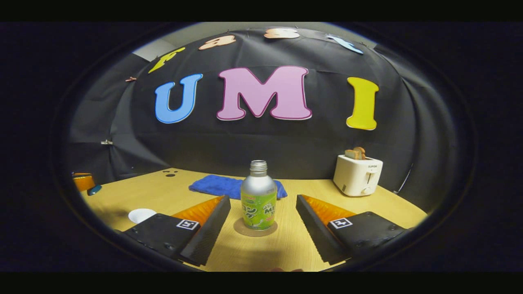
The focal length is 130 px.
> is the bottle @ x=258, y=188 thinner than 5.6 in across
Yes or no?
Yes
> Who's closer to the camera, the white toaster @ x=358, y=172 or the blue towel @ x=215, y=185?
Looks like the white toaster.
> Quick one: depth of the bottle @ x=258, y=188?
Estimated at 20.2 cm.
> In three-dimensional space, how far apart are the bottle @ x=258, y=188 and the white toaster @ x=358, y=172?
Approximately 34.6 cm.
